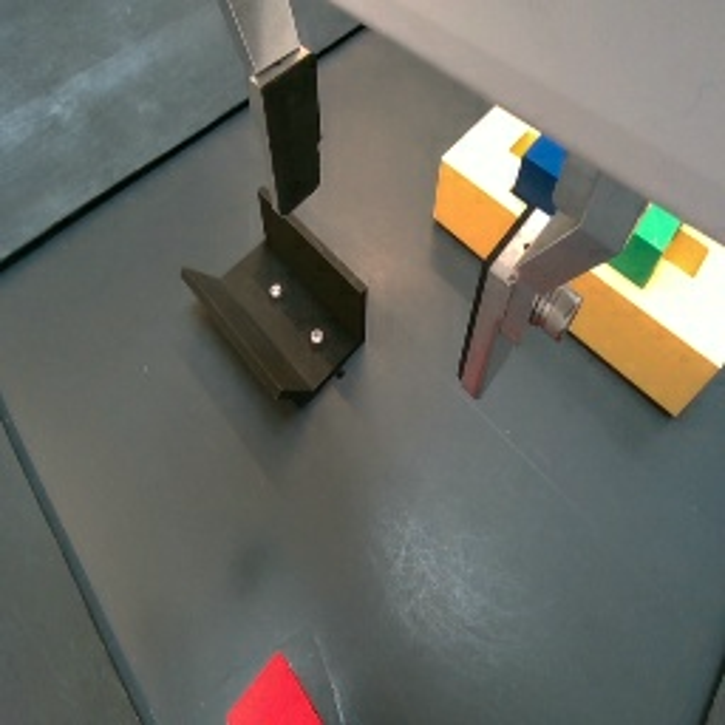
1. Depth of the spot at (556,151) from the viewer in cm? No need to be exact.
33 cm
2. closer one? the spot at (171,420) / the spot at (480,321)
The spot at (480,321)
3. The spot at (695,590) is how far from the camera in cm? No need to be exact.
28 cm
4. How far away from the viewer does the spot at (137,366) sit in cm? No need to be exact.
35 cm
5. distance camera the spot at (193,318)
Give it in cm. No need to be exact.
38 cm
6. Camera distance of the spot at (590,346) in cm? No need to be exact.
35 cm
7. How far off is the spot at (137,366) from the spot at (556,151) in cm? No need to be exact.
35 cm
